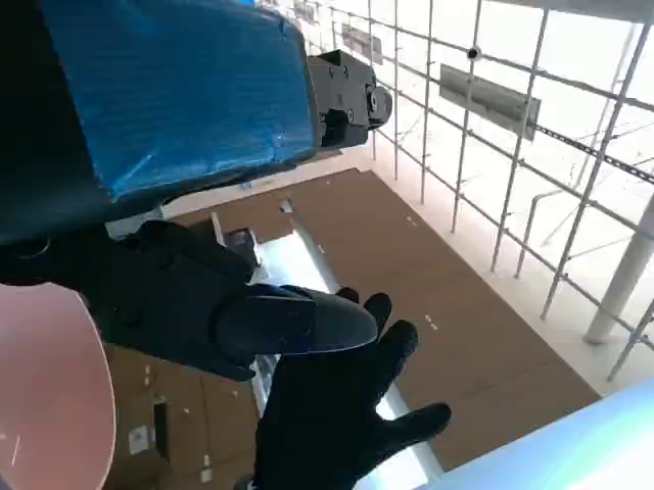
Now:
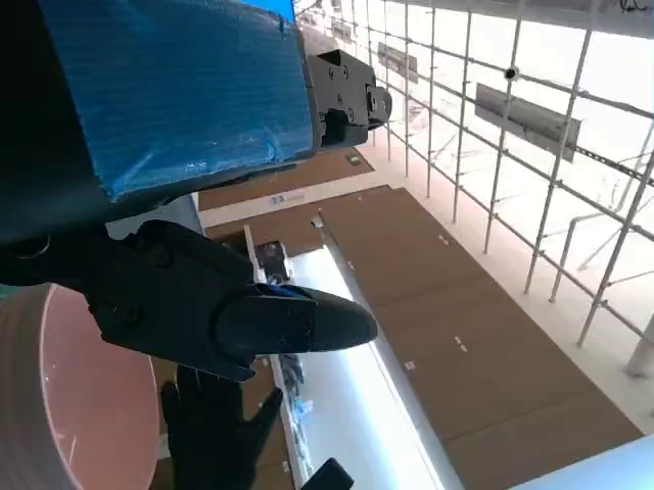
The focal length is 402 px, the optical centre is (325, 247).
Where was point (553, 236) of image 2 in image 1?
[516, 214]
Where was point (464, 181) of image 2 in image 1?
[430, 162]
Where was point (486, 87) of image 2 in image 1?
[450, 67]
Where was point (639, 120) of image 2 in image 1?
[595, 99]
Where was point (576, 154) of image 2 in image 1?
[537, 133]
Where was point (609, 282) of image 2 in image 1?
[569, 256]
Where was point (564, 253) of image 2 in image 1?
[527, 230]
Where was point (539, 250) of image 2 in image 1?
[503, 228]
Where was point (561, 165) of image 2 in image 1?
[522, 145]
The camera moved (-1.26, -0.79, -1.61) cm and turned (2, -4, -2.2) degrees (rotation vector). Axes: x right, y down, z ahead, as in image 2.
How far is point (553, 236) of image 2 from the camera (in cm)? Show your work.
In image 1: (516, 214)
Lens distortion: small
Without the rotation = (516, 214) rotated by (-2, 4, 2.2) degrees = (552, 235)
Parallax in x = 552 - 553 = -1 px, too small to triangulate
Estimated depth ≈ 332.6 cm
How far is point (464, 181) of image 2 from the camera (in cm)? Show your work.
In image 1: (430, 162)
Lens distortion: small
Without the rotation = (430, 162) rotated by (-2, 4, 2.2) degrees = (463, 180)
Parallax in x = 463 - 464 = -1 px, too small to triangulate
Estimated depth ≈ 430.1 cm
